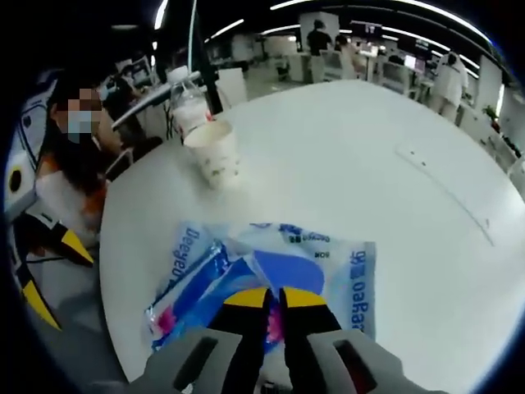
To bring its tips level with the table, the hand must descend 3.1 cm.
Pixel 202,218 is 0.0 cm above the table.
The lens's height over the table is 16.6 cm.
